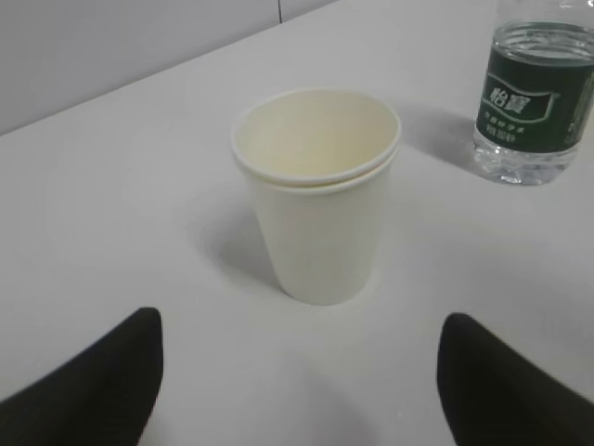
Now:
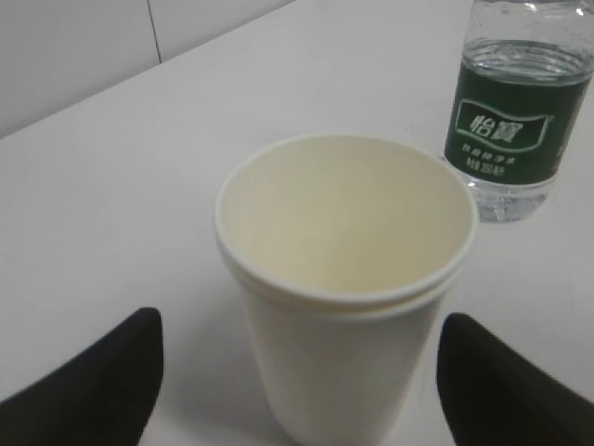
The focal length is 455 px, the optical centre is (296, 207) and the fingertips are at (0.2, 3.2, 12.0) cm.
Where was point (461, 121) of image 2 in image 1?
[486, 92]
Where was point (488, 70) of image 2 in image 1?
[508, 49]
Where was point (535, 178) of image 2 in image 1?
[545, 148]
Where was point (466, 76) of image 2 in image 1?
[492, 54]
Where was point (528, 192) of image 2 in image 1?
[540, 161]
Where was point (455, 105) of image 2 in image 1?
[485, 78]
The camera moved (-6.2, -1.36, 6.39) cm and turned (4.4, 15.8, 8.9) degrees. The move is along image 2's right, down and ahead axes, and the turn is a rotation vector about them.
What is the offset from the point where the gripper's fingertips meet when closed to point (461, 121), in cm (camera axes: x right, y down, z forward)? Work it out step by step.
Match in image 1: (486, 92)
Lens distortion: small
With the camera's turn undone = (486, 92) rotated by (-4.4, -15.8, -8.9) degrees = (334, 119)
Shift in x = 334 − 461 = -127 px
Pixels from centre = 334 − 296 = 38 px
Depth = (focal length × move right − pixels from centre × move ahead) / shift = (455 × (-6.2) − 38 × 6.39) / (-127) = (-2821 − 242.82) / (-127) = -3063.82 / (-127) = 24.1 cm
Right of the camera = (x − centre x) × depth / focal length = (461 − 296) × 24.1 / 455 = 8.7 cm
Down from the camera = (y − centre y) × depth / focal length = (121 − 207) × 24.1 / 455 = -4.6 cm
Offset = (right, down, depth) − fingertips = (8.7, -4.6, 24.1) − (0.2, 3.2, 12.0) = (8.5, -7.8, 12.1) cm
Between the fingers? no
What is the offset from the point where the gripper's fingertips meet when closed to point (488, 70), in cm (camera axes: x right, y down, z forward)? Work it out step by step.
Match in image 1: (508, 49)
Lens distortion: small
With the camera's turn undone = (508, 49) rotated by (-4.4, -15.8, -8.9) degrees = (346, 79)
Shift in x = 346 − 488 = -142 px
Pixels from centre = 346 − 296 = 50 px
Depth = (focal length × move right − pixels from centre × move ahead) / shift = (455 × (-6.2) − 50 × 6.39) / (-142) = (-2821 − 319.5) / (-142) = -3140.5 / (-142) = 22.1 cm
Right of the camera = (x − centre x) × depth / focal length = (488 − 296) × 22.1 / 455 = 9.3 cm
Down from the camera = (y − centre y) × depth / focal length = (70 − 207) × 22.1 / 455 = -6.7 cm
Offset = (right, down, depth) − fingertips = (9.3, -6.7, 22.1) − (0.2, 3.2, 12.0) = (9.1, -9.9, 10.1) cm
Between the fingers? no
